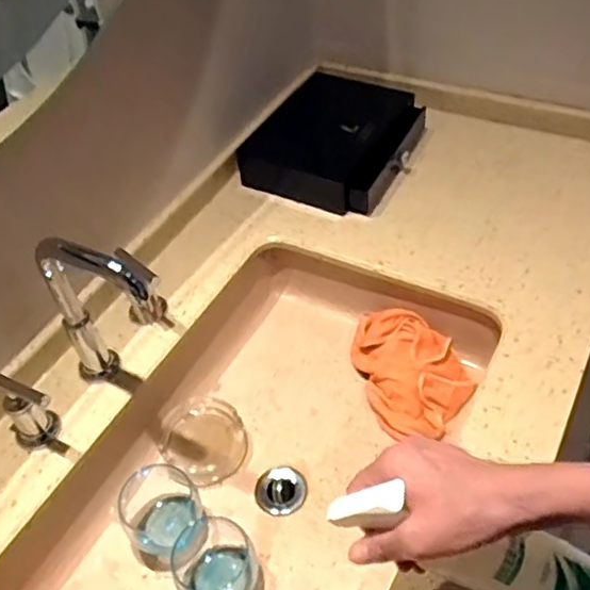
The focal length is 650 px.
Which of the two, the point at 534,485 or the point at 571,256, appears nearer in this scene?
the point at 534,485

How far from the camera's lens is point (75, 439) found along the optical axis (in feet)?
2.373

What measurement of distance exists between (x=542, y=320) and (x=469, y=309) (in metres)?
0.095

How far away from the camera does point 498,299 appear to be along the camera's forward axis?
819 millimetres

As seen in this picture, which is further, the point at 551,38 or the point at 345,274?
the point at 551,38

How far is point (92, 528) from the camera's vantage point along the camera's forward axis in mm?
771

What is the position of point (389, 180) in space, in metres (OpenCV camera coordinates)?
(0.144, -0.175, 0.993)

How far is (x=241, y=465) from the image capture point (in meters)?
0.812

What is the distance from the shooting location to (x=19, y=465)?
0.705 meters

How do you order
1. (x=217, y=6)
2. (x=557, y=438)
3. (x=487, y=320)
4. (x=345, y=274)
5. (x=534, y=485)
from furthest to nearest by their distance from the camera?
(x=217, y=6), (x=345, y=274), (x=487, y=320), (x=557, y=438), (x=534, y=485)

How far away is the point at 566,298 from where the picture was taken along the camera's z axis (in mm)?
799

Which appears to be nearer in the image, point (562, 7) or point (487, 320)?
point (487, 320)

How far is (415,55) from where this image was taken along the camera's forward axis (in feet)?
4.495

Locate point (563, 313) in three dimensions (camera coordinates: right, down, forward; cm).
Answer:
(32.5, 2.3, 78.1)

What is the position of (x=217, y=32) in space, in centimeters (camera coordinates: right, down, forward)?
(-13.5, -45.8, 114.0)

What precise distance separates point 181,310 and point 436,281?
33.4 cm

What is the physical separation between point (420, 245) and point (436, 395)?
20.5 cm

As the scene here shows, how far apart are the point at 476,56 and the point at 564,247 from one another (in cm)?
69.2

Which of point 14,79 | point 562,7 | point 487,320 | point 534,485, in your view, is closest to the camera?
point 534,485

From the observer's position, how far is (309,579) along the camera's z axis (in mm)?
709

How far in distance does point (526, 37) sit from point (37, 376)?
48.22 inches

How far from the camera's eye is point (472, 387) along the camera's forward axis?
84.5cm

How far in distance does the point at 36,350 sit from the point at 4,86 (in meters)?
1.517
